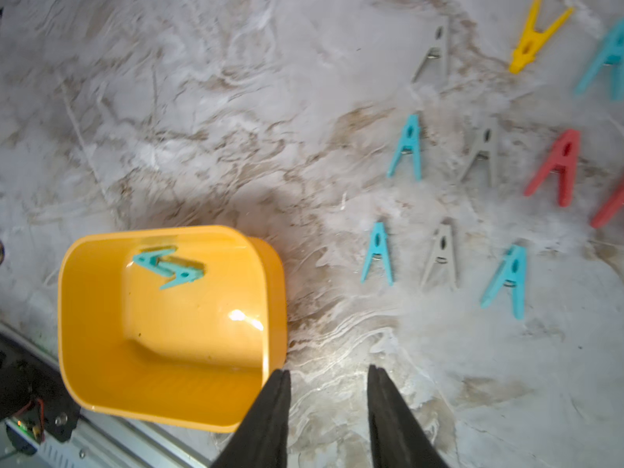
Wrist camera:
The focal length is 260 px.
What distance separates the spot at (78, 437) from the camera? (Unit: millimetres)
376 millimetres

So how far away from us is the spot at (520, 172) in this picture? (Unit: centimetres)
21.1 centimetres

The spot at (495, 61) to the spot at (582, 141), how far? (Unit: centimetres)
9.4 centimetres

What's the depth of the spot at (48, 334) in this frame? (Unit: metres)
0.403 metres

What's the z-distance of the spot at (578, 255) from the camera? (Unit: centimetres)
19.7 centimetres

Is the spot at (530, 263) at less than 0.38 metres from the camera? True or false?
True

